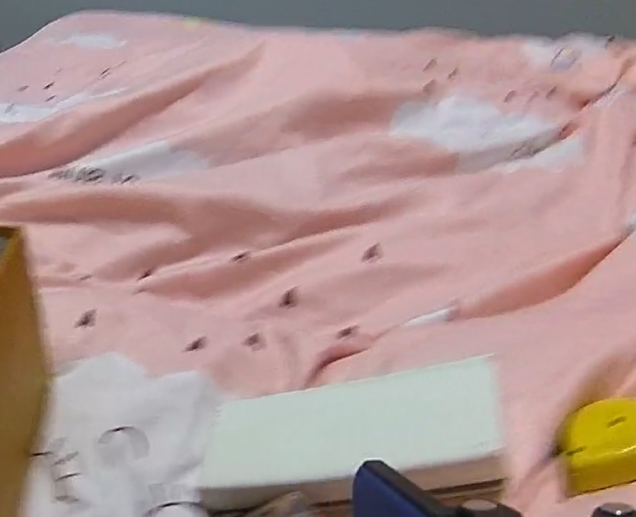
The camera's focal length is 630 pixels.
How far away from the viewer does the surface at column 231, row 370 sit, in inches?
14.1 in
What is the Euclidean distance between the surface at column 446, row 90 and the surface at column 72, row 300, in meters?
0.485 m
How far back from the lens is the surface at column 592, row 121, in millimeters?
742 mm
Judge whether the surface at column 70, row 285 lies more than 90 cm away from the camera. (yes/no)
no
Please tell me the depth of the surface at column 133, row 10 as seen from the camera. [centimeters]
182.4 cm
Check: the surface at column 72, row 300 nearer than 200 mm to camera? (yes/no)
no
